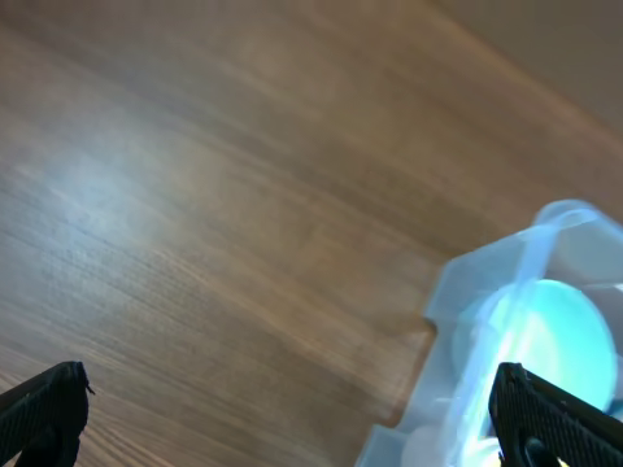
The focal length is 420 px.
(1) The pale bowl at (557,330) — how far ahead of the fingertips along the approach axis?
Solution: ~0.220 m.
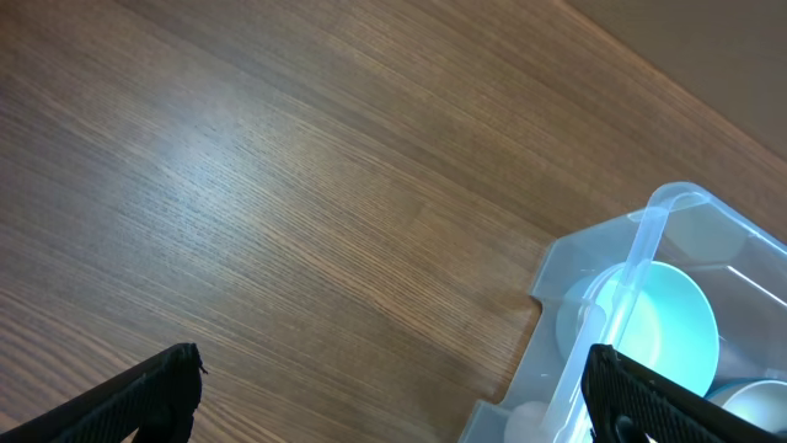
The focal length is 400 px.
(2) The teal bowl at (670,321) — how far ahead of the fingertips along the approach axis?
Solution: ~0.203 m.
